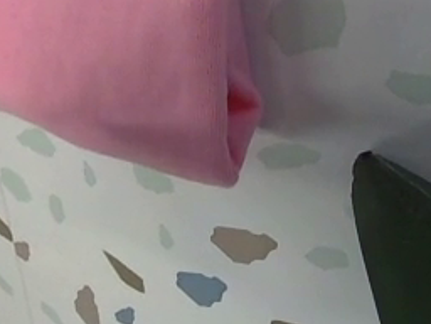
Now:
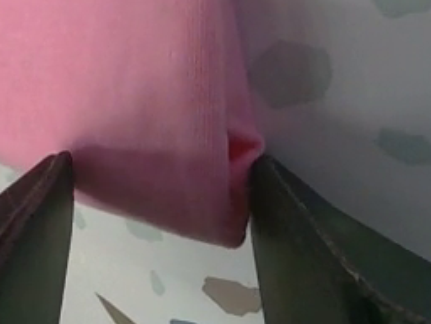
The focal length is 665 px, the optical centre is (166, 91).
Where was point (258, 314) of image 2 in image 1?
[267, 262]
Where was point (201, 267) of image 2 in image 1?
[209, 217]
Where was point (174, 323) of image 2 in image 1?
[180, 275]
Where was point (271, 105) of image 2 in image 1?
[286, 52]
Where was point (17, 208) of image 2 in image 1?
on the gripper
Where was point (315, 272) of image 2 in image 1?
on the gripper
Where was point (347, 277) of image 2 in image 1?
on the gripper
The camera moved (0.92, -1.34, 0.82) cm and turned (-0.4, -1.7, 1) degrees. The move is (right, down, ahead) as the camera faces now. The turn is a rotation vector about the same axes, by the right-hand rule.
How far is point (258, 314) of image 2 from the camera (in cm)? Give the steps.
In image 1: (267, 262)
Lens distortion: small
Without the rotation = (267, 262) rotated by (0.4, 1.7, -1) degrees = (290, 256)
Disparity in y = 256 - 314 = -58 px
Pixels from centre = 256 - 91 = 165 px
Depth = (focal length · move down - pixels from centre · move ahead) / disparity = (665 · (-1.34) - 165 · 0.82) / (-58) = (-891.1 - 135.3) / (-58) = -1026.4 / (-58) = 17.7 cm
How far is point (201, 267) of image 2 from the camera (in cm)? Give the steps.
In image 1: (209, 217)
Lens distortion: small
Without the rotation = (209, 217) rotated by (0.4, 1.7, -1) degrees = (231, 212)
Disparity in y = 212 - 267 = -55 px
Pixels from centre = 212 - 91 = 121 px
Depth = (focal length · move down - pixels from centre · move ahead) / disparity = (665 · (-1.34) - 121 · 0.82) / (-55) = (-891.1 - 99.22) / (-55) = -990.32 / (-55) = 18.0 cm
